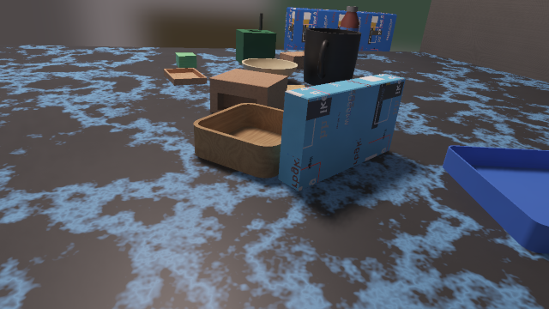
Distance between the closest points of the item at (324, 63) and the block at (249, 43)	5 inches
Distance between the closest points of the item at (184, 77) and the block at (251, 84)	4 inches
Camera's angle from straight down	65 degrees
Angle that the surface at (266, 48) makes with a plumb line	0 degrees
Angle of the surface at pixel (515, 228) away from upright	0 degrees
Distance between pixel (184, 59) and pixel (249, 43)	6 inches
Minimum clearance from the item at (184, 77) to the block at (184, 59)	2 inches
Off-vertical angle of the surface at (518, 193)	90 degrees
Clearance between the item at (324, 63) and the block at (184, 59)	9 inches
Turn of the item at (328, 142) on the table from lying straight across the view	42 degrees
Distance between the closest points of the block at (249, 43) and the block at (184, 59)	4 inches
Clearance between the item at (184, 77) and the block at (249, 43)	5 inches
